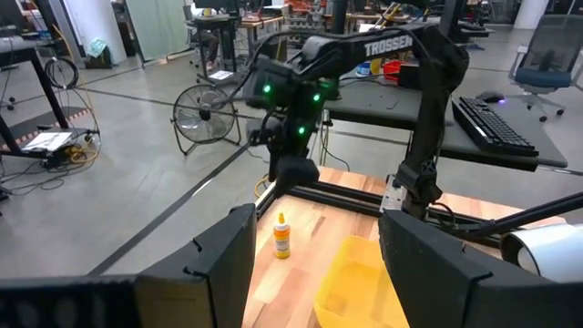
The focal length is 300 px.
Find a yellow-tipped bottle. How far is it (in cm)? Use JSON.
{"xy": [282, 227], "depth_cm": 63.7}
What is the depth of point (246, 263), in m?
0.089
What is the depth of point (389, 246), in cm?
9.6
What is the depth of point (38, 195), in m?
2.296
